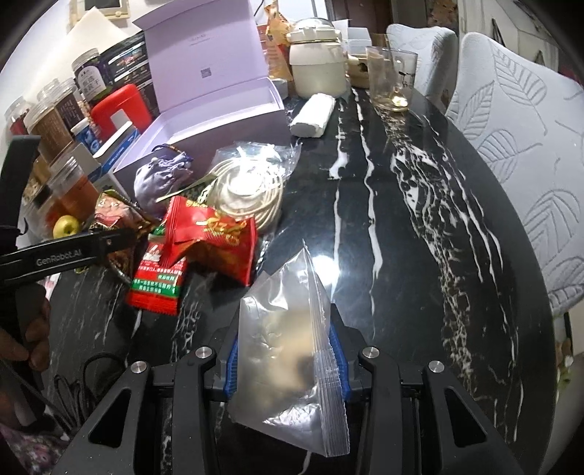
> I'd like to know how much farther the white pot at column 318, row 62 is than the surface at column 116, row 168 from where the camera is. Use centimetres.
about 5.6cm
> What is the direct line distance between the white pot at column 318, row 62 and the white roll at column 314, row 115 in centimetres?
about 12.5cm
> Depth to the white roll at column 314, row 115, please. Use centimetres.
about 25.5cm
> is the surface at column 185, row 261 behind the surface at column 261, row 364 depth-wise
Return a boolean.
true
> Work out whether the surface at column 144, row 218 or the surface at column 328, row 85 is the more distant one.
the surface at column 328, row 85
